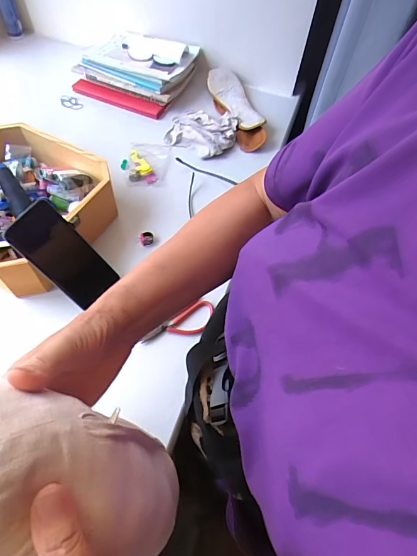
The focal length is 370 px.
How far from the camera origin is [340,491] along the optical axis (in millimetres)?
215

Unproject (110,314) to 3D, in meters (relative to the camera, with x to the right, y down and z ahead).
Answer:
(-0.082, 0.031, 0.307)

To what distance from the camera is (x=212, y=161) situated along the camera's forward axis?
0.743 meters

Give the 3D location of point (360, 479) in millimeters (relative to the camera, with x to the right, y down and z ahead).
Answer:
(85, 112, 205)

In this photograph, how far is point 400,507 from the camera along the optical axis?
186 mm

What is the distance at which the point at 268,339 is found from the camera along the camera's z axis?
11.30 inches

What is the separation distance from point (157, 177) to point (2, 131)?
27.4 cm

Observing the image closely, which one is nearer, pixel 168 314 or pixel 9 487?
pixel 9 487

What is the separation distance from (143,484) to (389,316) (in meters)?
0.185

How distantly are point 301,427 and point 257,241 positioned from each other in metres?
0.160

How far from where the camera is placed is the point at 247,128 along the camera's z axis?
78.4cm

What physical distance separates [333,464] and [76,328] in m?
0.199

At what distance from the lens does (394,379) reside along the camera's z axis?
0.628ft

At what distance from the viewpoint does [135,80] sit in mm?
804

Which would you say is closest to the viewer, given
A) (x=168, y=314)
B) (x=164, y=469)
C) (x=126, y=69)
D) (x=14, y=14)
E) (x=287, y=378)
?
(x=287, y=378)

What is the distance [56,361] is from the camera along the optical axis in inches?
9.65

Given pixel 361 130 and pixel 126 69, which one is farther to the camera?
pixel 126 69

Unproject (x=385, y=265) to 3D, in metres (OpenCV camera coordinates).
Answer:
(0.096, -0.007, 0.201)

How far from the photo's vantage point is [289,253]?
0.284 meters

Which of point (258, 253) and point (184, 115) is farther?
point (184, 115)

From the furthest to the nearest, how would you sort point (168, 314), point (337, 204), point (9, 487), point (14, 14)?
point (14, 14), point (168, 314), point (337, 204), point (9, 487)

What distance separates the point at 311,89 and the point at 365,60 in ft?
0.905

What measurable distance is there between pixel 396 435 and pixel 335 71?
63.2 cm
